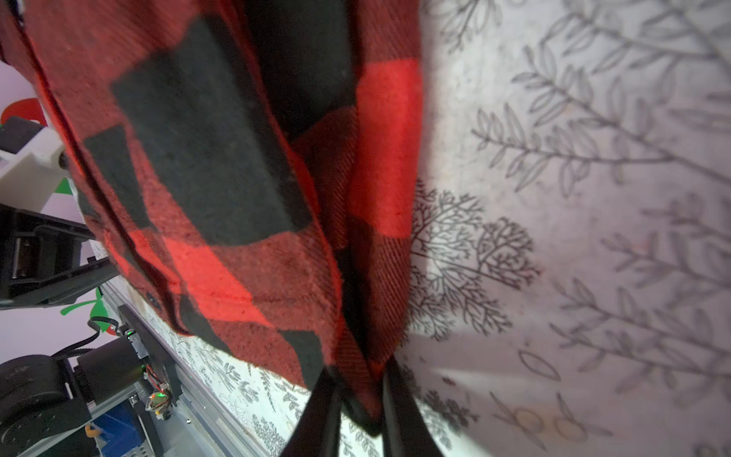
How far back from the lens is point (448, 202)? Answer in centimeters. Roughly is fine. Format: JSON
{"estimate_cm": 7}
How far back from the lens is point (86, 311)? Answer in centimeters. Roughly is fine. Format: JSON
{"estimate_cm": 55}
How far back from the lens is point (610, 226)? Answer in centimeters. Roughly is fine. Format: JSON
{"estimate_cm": 5}
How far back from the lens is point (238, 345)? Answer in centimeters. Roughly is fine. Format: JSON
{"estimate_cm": 11}
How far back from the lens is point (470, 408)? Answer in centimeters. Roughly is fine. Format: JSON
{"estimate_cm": 8}
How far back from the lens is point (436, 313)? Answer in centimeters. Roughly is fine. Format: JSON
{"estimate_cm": 8}
